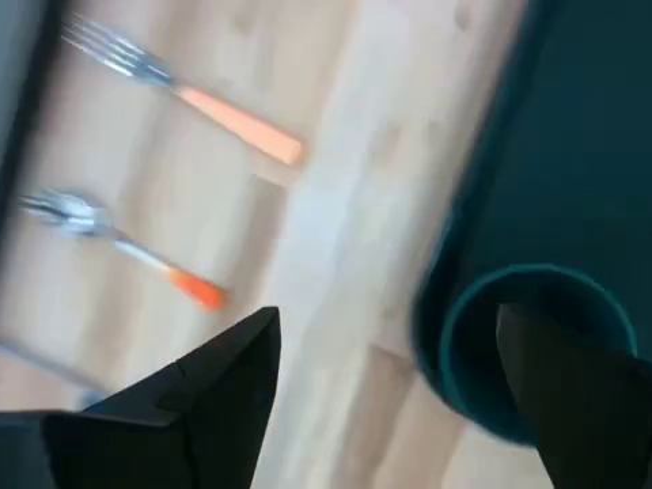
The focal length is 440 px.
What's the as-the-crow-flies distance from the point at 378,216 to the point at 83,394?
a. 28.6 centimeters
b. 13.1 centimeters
a.
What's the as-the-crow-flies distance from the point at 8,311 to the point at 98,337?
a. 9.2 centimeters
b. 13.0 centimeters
a.
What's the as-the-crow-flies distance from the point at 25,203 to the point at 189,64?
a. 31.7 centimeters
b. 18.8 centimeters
b.
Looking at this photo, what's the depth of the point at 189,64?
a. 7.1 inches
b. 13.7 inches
b.
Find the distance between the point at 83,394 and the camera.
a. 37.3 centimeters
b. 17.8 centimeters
a.
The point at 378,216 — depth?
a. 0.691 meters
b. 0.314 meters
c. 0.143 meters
b.
